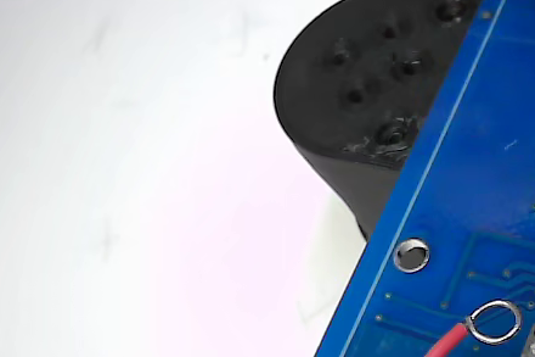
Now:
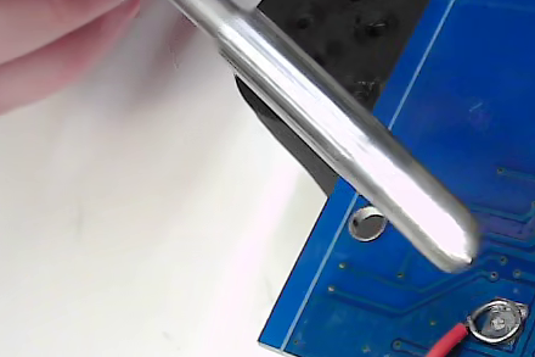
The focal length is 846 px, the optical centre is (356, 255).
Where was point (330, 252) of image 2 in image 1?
[376, 282]
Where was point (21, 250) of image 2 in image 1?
[53, 271]
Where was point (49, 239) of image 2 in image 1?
[81, 260]
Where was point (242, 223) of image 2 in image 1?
[275, 246]
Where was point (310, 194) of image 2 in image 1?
[341, 218]
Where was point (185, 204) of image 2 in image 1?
[217, 227]
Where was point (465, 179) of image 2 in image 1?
[502, 214]
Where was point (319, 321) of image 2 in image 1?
[368, 347]
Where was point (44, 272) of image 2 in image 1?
[77, 293]
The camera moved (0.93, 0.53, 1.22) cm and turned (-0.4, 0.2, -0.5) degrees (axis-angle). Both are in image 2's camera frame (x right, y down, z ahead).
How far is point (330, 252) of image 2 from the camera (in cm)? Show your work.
Match in image 1: (376, 282)
Lens distortion: small
With the camera's turn undone = (376, 282) rotated by (0.4, -0.2, 0.5) degrees = (373, 276)
Disparity in x = 373 - 330 = 43 px
Pixels from centre = 373 - 356 = 17 px
Depth = (focal length · move right - pixels from centre · move ahead) / disparity = (846 · 0.93 - 17 · 1.22) / 43 = (786.78 - 20.74) / 43 = 766.04 / 43 = 17.8 cm
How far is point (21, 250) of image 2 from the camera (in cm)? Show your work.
Match in image 1: (53, 271)
Lens distortion: too large to triangulate
Depth ≈ 32.1 cm
